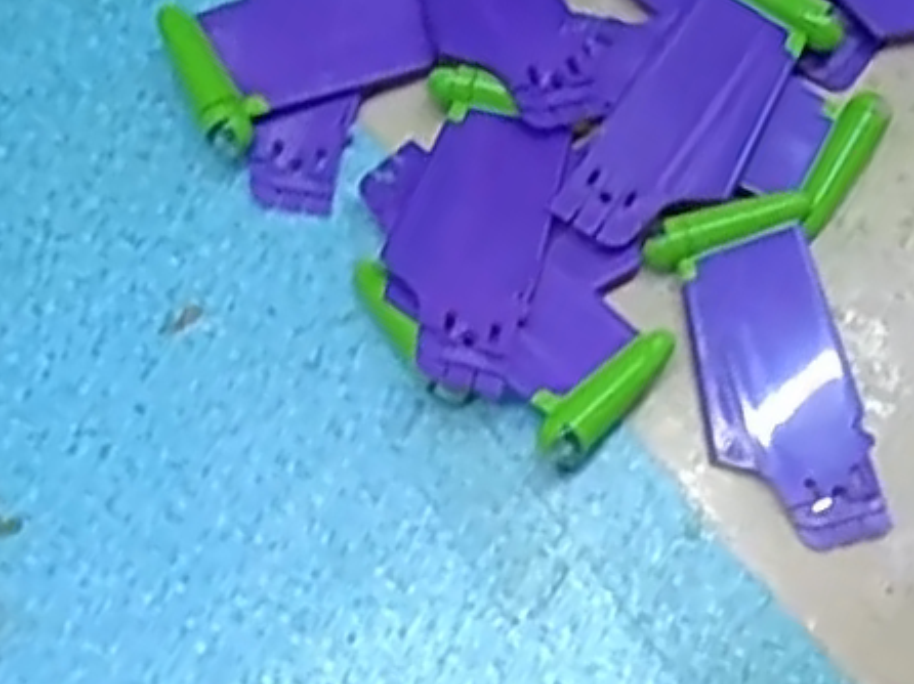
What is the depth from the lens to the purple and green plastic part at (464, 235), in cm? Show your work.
Edge pixels: (500, 90), (416, 368)
True size parallel to the image plane ≈ 7.3 cm
Size in pixels = √((500 − 416)² + (368 − 90)²) = 290 px
Focal length ≈ 1360 px
Distance = focal length × true size ÷ size in pixels = 1360 × 7.3 ÷ 290 = 34.2 cm
